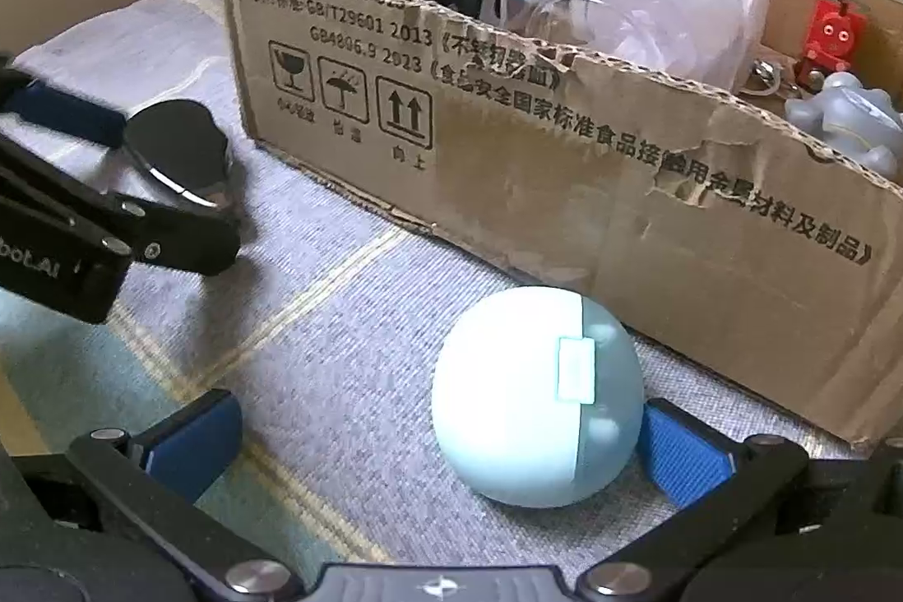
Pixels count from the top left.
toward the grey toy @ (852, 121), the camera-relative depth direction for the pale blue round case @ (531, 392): farther
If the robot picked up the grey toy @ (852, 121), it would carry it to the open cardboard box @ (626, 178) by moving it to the left in the frame.
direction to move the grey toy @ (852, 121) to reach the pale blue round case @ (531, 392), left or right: left
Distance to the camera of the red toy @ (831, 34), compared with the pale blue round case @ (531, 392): farther.
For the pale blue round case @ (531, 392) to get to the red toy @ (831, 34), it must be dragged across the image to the right.
